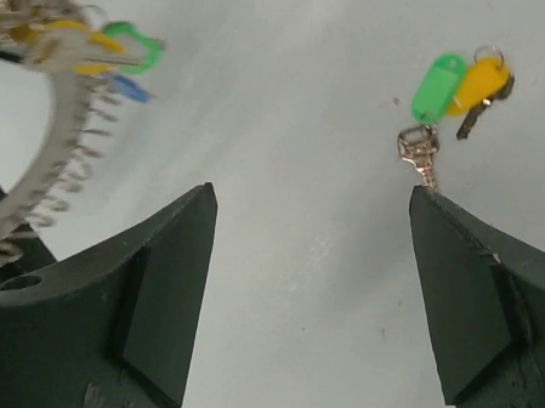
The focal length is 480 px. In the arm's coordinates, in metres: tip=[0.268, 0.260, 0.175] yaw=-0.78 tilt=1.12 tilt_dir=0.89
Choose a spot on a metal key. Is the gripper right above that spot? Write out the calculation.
Metal key: at (416, 143)
Spot straight below the gripper: (368, 223)
Error right in the picture ~ 0.034 m
Error up in the picture ~ 0.050 m
Picture right, in the arm's axes = (cos(yaw), sin(yaw)) = (cos(-0.78), sin(-0.78)) = (0.711, -0.703)
Picture up, in the arm's axes = (-sin(yaw), cos(yaw)) = (0.703, 0.711)
Move = error right * picture right + error up * picture up = 0.034 * (0.711, -0.703) + 0.050 * (0.703, 0.711) = (0.059, 0.012) m
Goal = tip + move = (0.268, 0.260) + (0.059, 0.012) = (0.327, 0.272) m
Distance to move = sqrt(0.059**2 + 0.012**2) = 0.060 m
Lined up (within 0.02 m)? 0.060 >= 0.02, so no
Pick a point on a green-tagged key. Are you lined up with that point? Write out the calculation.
Green-tagged key: at (436, 92)
Spot straight below the gripper: (368, 223)
Error right in the picture ~ 0.047 m
Error up in the picture ~ 0.082 m
Picture right, in the arm's axes = (cos(yaw), sin(yaw)) = (cos(-0.78), sin(-0.78)) = (0.711, -0.703)
Picture up, in the arm's axes = (-sin(yaw), cos(yaw)) = (0.703, 0.711)
Move = error right * picture right + error up * picture up = 0.047 * (0.711, -0.703) + 0.082 * (0.703, 0.711) = (0.091, 0.025) m
Goal = tip + move = (0.268, 0.260) + (0.091, 0.025) = (0.359, 0.285) m
Distance to move = sqrt(0.091**2 + 0.025**2) = 0.094 m
Lined up (within 0.02 m)? 0.094 >= 0.02, so no
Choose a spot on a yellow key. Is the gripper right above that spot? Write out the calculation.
Yellow key: at (487, 77)
Spot straight below the gripper: (368, 223)
Error right in the picture ~ 0.080 m
Error up in the picture ~ 0.089 m
Picture right, in the arm's axes = (cos(yaw), sin(yaw)) = (cos(-0.78), sin(-0.78)) = (0.711, -0.703)
Picture up, in the arm's axes = (-sin(yaw), cos(yaw)) = (0.703, 0.711)
Move = error right * picture right + error up * picture up = 0.080 * (0.711, -0.703) + 0.089 * (0.703, 0.711) = (0.119, 0.007) m
Goal = tip + move = (0.268, 0.260) + (0.119, 0.007) = (0.387, 0.267) m
Distance to move = sqrt(0.119**2 + 0.007**2) = 0.119 m
Lined up (within 0.02 m)? 0.119 >= 0.02, so no
